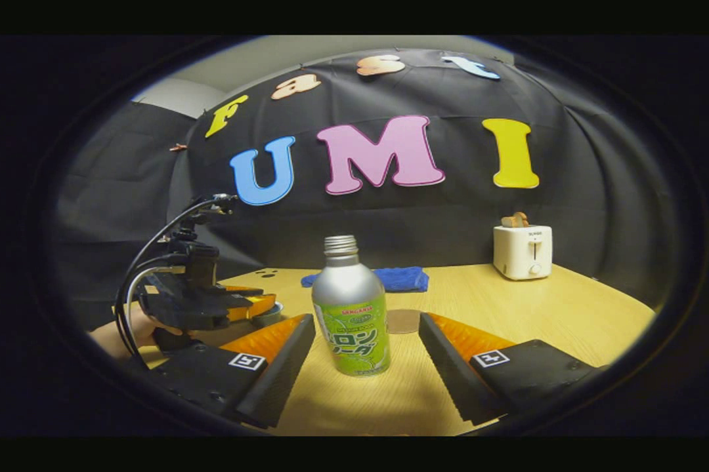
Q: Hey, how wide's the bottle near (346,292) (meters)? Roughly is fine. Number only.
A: 0.06
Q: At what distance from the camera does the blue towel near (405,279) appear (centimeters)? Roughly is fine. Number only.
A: 51
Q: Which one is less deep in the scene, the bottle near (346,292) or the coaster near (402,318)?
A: bottle
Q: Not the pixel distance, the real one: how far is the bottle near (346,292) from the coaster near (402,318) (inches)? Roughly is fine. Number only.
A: 9
